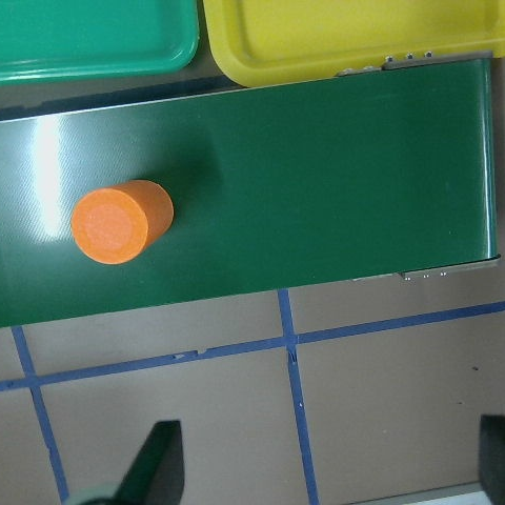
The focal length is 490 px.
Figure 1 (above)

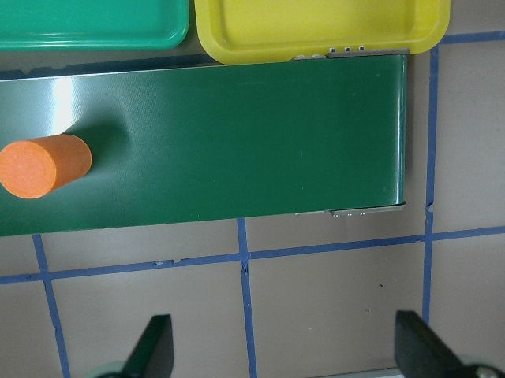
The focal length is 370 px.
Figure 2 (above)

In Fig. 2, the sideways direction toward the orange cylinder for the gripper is left.
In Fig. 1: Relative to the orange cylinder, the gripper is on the right.
